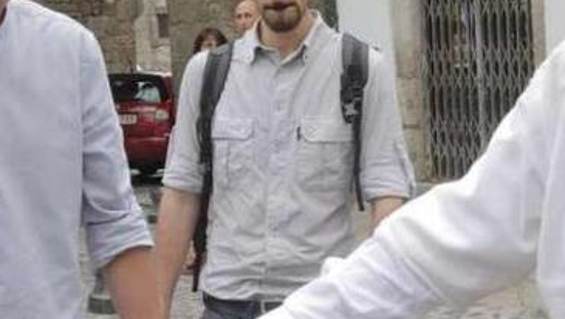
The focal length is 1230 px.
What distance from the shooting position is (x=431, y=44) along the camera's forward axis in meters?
11.1

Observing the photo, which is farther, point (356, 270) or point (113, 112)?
point (113, 112)

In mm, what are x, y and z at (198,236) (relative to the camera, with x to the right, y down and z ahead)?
(-238, 219, 3550)

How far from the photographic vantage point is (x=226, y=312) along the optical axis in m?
3.30

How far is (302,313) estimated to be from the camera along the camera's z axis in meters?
2.13

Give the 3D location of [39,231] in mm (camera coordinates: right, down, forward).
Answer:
(-469, 139, 2413)

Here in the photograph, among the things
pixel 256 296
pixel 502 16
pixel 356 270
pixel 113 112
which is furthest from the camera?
pixel 502 16

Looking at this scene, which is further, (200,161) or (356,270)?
(200,161)

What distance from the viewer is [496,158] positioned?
2085mm

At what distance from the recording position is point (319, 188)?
3.26 m

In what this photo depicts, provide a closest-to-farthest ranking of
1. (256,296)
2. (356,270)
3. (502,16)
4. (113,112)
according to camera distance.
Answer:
(356,270) → (113,112) → (256,296) → (502,16)

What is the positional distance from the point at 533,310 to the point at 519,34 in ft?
11.4

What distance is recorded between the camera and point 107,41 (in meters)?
23.1

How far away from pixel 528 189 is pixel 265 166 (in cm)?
132

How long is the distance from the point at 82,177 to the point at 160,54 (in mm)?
52146

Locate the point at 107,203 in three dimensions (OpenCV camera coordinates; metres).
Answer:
(-0.37, 0.09, 2.61)

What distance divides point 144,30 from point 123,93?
126ft

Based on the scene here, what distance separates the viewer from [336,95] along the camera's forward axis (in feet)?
10.8

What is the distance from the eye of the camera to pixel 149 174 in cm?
1684

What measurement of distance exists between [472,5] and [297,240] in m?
7.87

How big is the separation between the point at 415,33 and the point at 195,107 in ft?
25.9

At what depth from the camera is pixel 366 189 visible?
3.25 metres

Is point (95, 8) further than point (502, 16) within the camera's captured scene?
Yes
